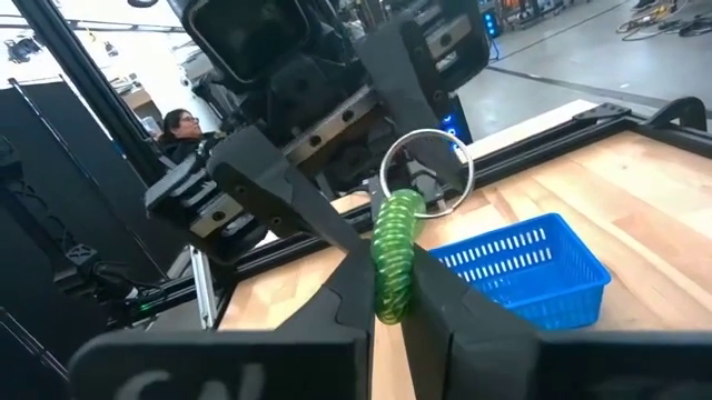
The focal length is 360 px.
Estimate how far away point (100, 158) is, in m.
2.969
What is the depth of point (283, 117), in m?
0.184
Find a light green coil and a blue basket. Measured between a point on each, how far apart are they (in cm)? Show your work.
Light green coil: pixel (398, 227), depth: about 9.7 cm
Blue basket: pixel (527, 262), depth: about 41.5 cm
Gap across the image: about 19.9 cm
Depth gap = 41.5 - 9.7 = 31.8 cm
Total distance = sqrt(gap across the image^2 + depth gap^2) = sqrt(19.9^2 + 31.8^2) = 37.5 cm
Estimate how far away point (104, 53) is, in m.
3.230
